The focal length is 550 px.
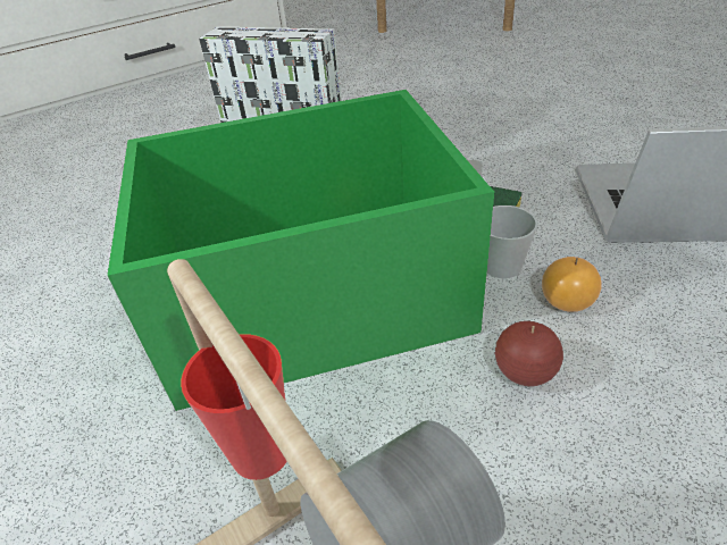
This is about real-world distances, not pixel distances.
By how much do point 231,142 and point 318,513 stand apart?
0.61 m

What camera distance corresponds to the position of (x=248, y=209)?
0.85 metres

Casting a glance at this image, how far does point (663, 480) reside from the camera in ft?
1.82

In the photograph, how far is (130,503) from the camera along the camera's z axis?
579 millimetres

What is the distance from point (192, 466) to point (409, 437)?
1.324ft

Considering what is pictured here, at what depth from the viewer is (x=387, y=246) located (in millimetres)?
591

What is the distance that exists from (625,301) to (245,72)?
63.5cm

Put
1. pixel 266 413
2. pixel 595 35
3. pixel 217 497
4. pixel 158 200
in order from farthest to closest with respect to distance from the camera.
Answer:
pixel 595 35 > pixel 158 200 > pixel 217 497 > pixel 266 413

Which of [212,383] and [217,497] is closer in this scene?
[212,383]

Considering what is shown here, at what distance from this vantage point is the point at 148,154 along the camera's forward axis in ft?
2.47

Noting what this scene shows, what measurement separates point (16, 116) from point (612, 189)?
4.675 feet

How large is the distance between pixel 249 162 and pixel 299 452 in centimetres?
63.2

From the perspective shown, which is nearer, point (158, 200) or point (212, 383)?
point (212, 383)

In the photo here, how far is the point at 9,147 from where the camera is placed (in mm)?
1272

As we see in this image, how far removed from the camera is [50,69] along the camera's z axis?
1.38m

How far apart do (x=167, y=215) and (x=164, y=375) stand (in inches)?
11.37

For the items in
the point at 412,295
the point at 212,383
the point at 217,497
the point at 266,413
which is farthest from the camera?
the point at 412,295

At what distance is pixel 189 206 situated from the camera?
81.7 cm

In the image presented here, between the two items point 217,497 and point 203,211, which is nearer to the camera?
point 217,497

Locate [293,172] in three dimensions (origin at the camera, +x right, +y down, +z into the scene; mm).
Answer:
(-106, -152, 827)

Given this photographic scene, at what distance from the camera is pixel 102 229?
3.212 ft

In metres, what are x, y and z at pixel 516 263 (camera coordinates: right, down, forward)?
(0.219, -0.012, 0.780)

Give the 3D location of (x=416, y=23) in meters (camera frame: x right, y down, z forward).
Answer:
(0.169, -0.798, 1.744)
